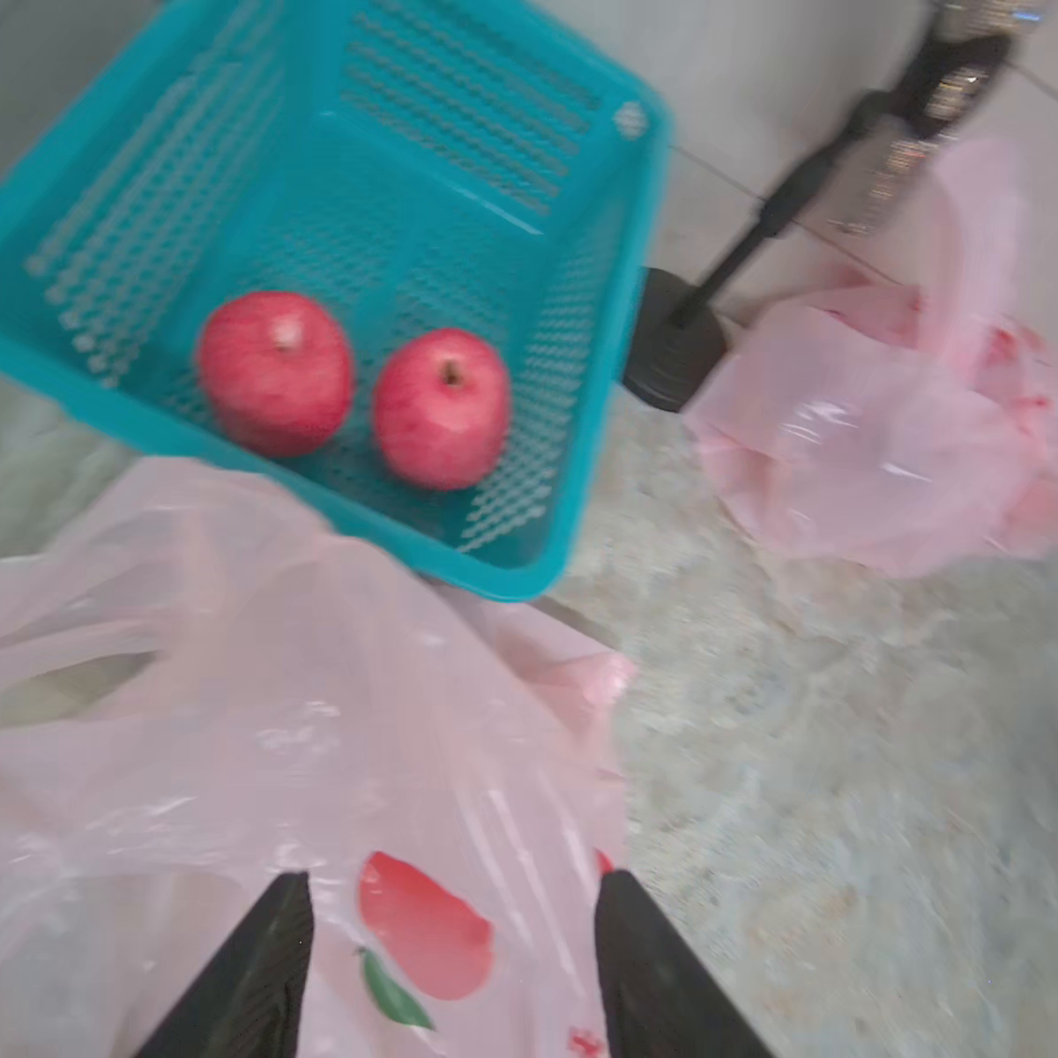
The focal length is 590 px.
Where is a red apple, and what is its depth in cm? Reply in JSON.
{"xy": [272, 358], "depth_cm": 27.4}
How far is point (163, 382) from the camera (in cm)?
32.4
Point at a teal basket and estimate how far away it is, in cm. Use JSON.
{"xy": [407, 160], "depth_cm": 43.0}
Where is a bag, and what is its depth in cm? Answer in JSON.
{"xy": [896, 443], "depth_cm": 34.2}
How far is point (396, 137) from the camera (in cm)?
42.5
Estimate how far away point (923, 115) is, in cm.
29.7
